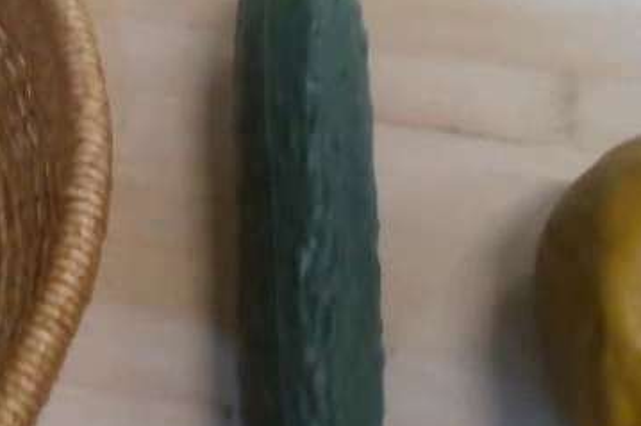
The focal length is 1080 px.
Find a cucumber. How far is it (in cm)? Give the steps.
Pixel: (309, 344)
Edges: (238, 291), (379, 284)
Size in pixels = sqrt((379 - 238)^2 + (291 - 284)^2) = 141 px
Physical size ≈ 3.7 cm
Distance from the camera = focal length * physical size / size in pixels = 1080 * 3.7 / 141 = 28.3 cm
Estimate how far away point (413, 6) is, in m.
0.333
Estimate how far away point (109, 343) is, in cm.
30.7
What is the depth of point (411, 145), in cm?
32.0
